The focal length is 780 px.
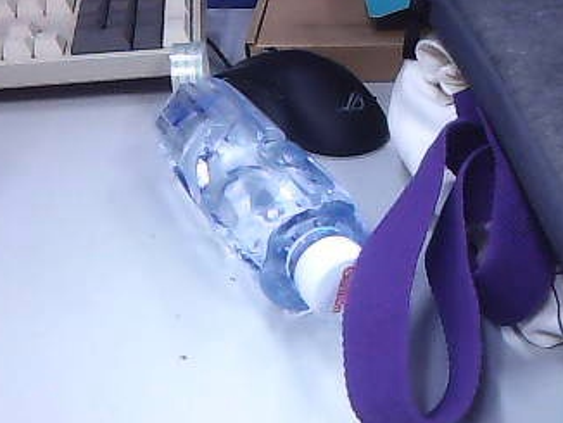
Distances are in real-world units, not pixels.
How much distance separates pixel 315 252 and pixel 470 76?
0.128 meters

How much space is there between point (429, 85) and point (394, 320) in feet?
0.651

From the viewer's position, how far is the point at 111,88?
56.9cm

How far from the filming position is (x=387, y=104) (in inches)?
20.43

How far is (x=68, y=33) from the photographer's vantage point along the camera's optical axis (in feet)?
1.831

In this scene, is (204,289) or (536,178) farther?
(204,289)

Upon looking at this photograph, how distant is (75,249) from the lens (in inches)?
15.79

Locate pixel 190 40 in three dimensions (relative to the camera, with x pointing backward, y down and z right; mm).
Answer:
(-548, -113, -59)

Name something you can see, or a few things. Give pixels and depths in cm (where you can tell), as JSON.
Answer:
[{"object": "bench", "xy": [19, 392], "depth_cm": 31.5}, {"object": "water bottle", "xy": [246, 187]}, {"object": "purple woven strap", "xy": [418, 306]}]

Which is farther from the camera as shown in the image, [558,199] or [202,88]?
[202,88]

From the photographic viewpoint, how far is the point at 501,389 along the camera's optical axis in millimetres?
292

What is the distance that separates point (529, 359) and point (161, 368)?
149 millimetres

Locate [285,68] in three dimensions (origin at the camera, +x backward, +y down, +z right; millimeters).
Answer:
(-500, -88, 3)

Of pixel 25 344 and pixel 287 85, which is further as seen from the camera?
pixel 287 85

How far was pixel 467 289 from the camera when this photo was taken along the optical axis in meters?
0.289

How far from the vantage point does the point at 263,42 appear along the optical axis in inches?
22.46

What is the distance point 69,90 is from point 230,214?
28.6cm

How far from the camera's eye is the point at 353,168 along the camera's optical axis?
457 millimetres
